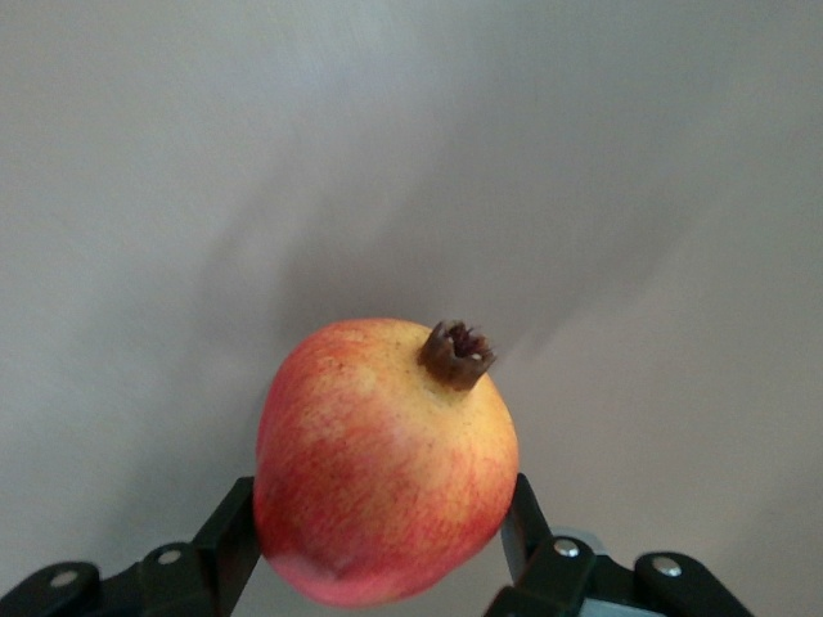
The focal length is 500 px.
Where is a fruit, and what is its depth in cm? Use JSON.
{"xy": [387, 440], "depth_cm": 10.9}
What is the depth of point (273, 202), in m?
0.183
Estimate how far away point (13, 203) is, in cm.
16.9
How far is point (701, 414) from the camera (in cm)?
24.2
